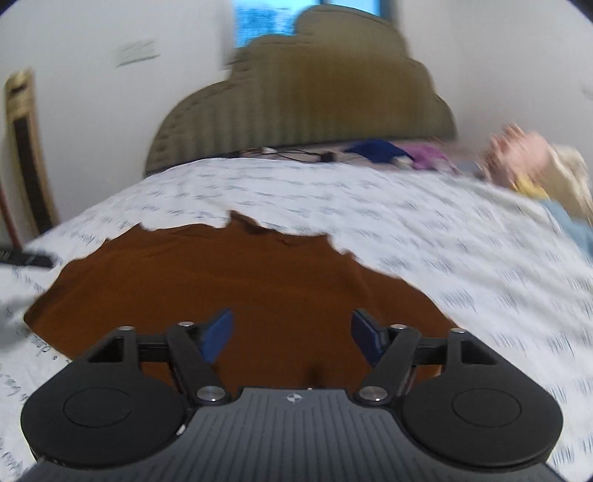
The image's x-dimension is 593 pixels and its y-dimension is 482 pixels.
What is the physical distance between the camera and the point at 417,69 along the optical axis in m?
1.369

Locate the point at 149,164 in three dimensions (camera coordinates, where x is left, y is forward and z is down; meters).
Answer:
(0.578, 0.971, -0.339)

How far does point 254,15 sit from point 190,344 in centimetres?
141.3

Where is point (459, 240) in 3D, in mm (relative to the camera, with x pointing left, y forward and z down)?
(-261, 379, -12)

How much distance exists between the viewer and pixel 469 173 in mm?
959

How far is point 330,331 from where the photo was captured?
23.7cm

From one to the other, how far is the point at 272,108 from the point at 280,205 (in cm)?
82.0

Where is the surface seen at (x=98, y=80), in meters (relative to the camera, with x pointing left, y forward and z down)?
(0.775, 0.734, -0.664)

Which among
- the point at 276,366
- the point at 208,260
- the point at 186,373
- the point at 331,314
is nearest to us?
the point at 186,373

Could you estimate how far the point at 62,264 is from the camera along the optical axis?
32.4cm

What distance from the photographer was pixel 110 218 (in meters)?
0.443

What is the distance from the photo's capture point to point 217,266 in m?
0.330

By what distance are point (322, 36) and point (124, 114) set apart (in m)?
0.960

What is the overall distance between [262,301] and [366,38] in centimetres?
151.4

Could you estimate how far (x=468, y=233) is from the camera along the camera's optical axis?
1.307ft

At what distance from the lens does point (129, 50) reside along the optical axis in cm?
74.3

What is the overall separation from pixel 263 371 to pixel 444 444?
0.603 ft

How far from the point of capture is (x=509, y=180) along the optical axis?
2.025 feet

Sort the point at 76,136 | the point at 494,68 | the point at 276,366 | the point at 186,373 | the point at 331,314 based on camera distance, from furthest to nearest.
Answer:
the point at 494,68 → the point at 76,136 → the point at 331,314 → the point at 276,366 → the point at 186,373

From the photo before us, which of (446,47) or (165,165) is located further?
(446,47)

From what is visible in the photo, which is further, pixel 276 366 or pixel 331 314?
pixel 331 314

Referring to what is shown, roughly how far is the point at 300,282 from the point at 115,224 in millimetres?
361

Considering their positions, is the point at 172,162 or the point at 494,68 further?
the point at 494,68
